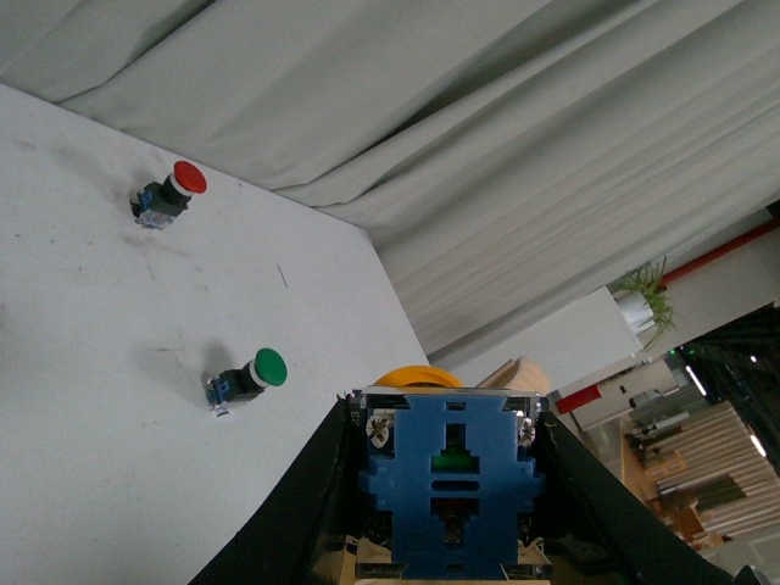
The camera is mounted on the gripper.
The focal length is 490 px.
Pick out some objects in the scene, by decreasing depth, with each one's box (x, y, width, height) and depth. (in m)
1. grey curtain: [0, 0, 780, 360]; 0.970 m
2. red push button: [173, 161, 34, 33]; 0.481 m
3. green push button: [254, 349, 34, 37]; 0.444 m

